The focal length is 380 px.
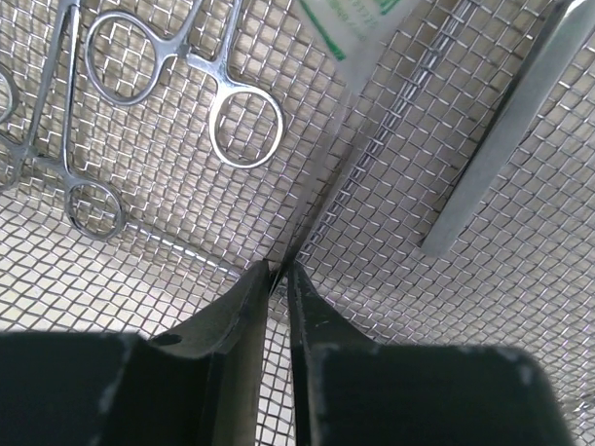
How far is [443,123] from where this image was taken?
0.12 m

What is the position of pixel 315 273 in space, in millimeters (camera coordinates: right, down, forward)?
(7, 20, 156)

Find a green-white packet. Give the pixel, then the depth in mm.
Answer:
(357, 19), 88 mm

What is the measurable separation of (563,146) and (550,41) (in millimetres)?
35

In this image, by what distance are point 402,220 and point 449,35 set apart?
0.199 ft

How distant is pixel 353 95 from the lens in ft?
0.39

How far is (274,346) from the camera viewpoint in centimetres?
17.4

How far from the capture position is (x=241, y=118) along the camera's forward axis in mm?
126

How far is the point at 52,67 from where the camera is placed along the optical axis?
4.86 inches

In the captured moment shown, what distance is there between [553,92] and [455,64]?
0.098ft

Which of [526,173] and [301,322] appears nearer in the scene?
[301,322]

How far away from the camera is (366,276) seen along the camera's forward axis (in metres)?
0.15

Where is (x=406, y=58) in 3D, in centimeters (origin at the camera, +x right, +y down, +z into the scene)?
(3.2, -4.8, 11.2)

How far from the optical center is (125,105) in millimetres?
127

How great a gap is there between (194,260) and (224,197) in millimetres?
35

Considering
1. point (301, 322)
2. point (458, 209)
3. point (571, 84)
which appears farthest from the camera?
point (458, 209)

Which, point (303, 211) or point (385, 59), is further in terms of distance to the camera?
point (303, 211)

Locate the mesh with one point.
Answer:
(178, 234)

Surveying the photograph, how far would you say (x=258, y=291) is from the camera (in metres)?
0.12
